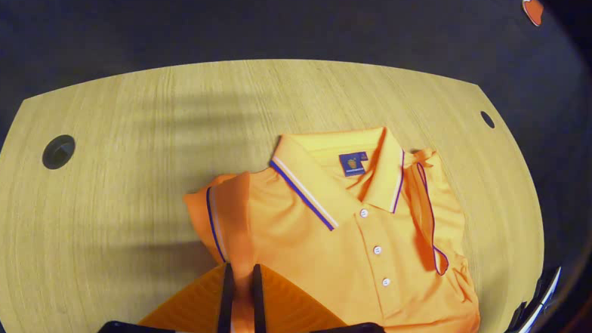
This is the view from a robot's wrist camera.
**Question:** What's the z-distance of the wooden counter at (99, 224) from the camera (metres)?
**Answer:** Approximately 0.187 m.

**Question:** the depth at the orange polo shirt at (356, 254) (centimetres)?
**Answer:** Approximately 23.6 cm.

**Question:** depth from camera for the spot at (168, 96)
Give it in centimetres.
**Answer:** Approximately 29.1 cm.

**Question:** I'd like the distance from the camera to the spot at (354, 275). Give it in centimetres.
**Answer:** Approximately 22.5 cm.

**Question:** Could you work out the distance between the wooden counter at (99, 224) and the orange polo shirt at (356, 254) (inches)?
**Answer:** Approximately 11.0 in.

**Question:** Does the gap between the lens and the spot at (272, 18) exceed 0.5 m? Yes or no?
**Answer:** No.

